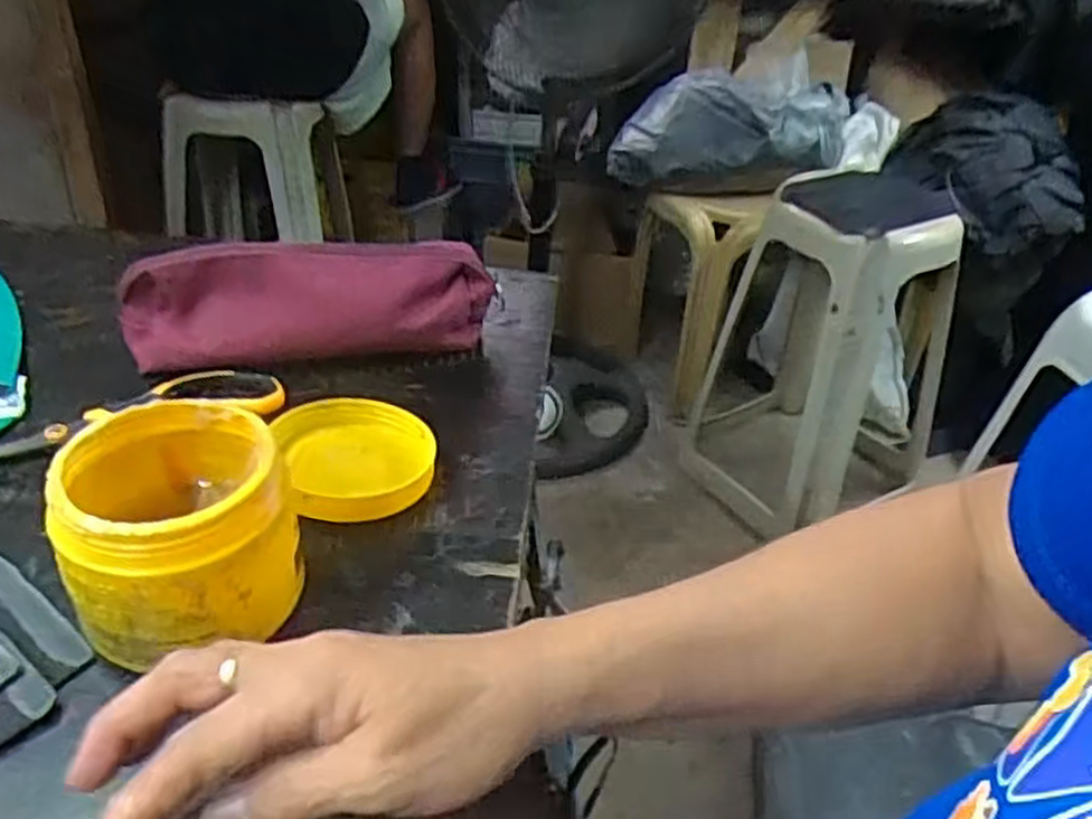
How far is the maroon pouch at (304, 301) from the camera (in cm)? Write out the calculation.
Edges: (120, 313), (494, 284)
Actual size ≈ 24.4 cm
Size in the image = sqrt((494 - 120)^2 + (313 - 284)^2) = 375 px
Focal length ≈ 890 px
Distance = focal length * actual size / size in the image = 890 * 24.4 / 375 = 57.9 cm
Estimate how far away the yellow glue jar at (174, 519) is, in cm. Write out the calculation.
Edges: (146, 402), (146, 672)
Actual size ≈ 11.8 cm
Size in the image = 672 - 402 = 270 px
Distance = focal length * actual size / size in the image = 890 * 11.8 / 270 = 38.9 cm
